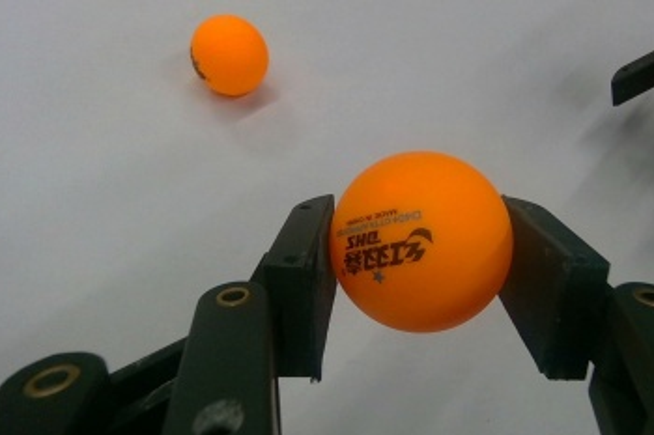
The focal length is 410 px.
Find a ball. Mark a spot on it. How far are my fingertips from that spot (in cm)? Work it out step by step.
Where the fingertips would meet: at (410, 231), depth ≈ 11.2 cm
Ball: at (421, 238), depth ≈ 8.2 cm
Forward = object depth - fingertip depth = 8.2 - 11.2 = -3.0 cm
Right of the fingertips ≈ 0.0 cm
Down from the fingertips ≈ 0.1 cm
Total distance = sqrt(forward^2 + right^2 + down^2) = sqrt((-3.0)^2 + 0.0^2 + 0.1^2) = 3.0 cm
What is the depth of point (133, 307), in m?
0.168
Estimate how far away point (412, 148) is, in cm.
24.1
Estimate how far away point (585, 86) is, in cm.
30.6
